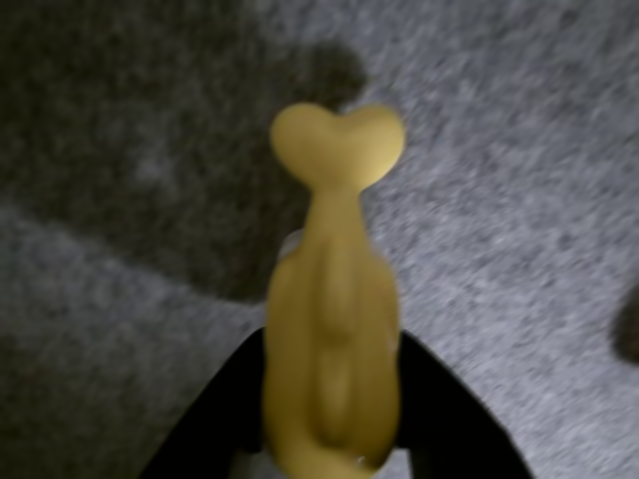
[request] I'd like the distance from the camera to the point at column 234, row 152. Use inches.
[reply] 5.2 inches.
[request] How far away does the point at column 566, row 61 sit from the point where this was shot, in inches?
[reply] 4.7 inches.
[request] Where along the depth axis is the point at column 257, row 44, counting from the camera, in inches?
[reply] 4.6 inches.
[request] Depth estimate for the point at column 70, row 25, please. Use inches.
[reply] 4.5 inches.
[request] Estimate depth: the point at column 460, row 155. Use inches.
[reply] 5.3 inches.
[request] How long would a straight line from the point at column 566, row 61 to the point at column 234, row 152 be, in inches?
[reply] 4.9 inches.
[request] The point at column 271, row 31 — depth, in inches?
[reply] 4.5 inches.
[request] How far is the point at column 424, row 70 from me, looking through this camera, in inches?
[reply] 4.8 inches.
